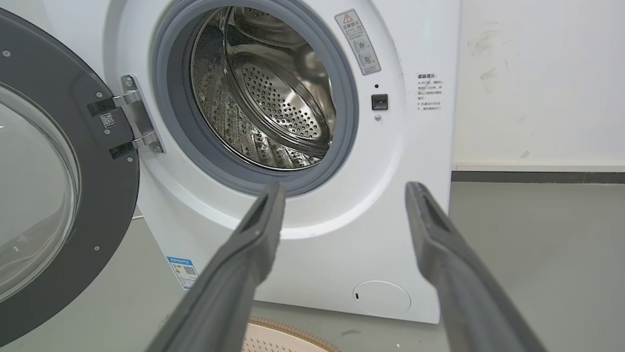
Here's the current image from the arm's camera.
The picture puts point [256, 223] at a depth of 9.5 cm.
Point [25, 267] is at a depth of 44.5 cm.
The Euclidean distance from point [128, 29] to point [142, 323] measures 65.9 cm.
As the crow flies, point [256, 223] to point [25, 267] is 53.2 cm.
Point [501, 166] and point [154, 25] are 100.3 cm apart.
